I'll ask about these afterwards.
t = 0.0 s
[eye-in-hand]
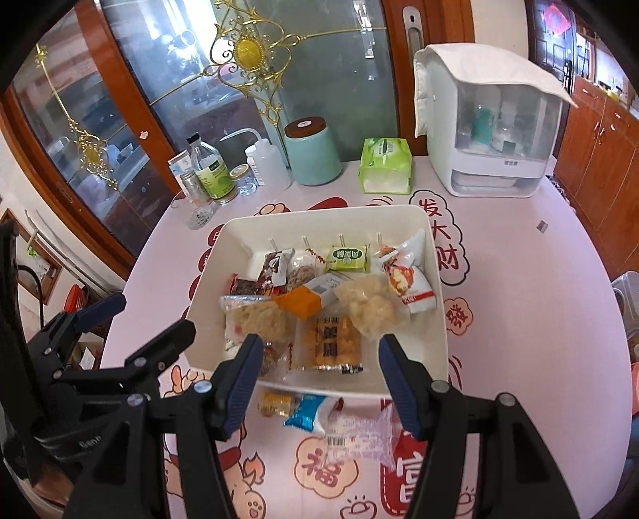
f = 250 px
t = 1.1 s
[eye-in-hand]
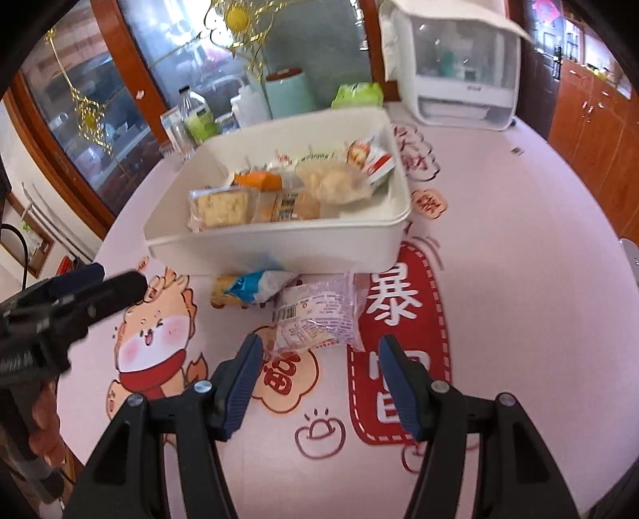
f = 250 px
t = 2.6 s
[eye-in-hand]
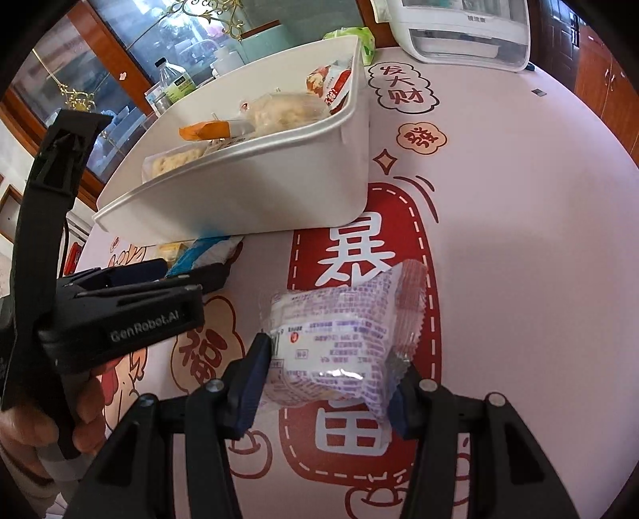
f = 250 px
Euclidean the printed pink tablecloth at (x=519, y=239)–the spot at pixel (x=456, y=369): 10.0 centimetres
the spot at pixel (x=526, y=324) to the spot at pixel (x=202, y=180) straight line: 21.5 centimetres
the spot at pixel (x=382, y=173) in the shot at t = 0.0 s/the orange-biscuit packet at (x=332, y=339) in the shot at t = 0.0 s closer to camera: the orange-biscuit packet at (x=332, y=339) in the shot at t = 0.0 s
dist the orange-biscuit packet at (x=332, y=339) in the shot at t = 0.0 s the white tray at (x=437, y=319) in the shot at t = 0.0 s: 12.2 centimetres
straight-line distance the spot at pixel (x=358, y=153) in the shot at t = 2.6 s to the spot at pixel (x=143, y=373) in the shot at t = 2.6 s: 25.6 centimetres
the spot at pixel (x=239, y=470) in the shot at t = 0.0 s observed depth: 24.2 centimetres
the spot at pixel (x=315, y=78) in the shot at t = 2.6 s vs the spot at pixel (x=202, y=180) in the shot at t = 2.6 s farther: the spot at pixel (x=315, y=78) in the shot at t = 2.6 s
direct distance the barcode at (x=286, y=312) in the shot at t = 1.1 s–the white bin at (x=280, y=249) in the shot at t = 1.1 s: 5.8 centimetres
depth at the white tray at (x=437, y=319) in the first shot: 23.8 centimetres
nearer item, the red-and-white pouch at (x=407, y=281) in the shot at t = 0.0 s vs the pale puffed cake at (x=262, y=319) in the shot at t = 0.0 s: the red-and-white pouch
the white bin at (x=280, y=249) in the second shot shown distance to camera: 22.3 centimetres
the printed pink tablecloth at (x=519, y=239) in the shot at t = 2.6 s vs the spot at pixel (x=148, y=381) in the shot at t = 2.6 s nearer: the printed pink tablecloth at (x=519, y=239) in the shot at t = 2.6 s
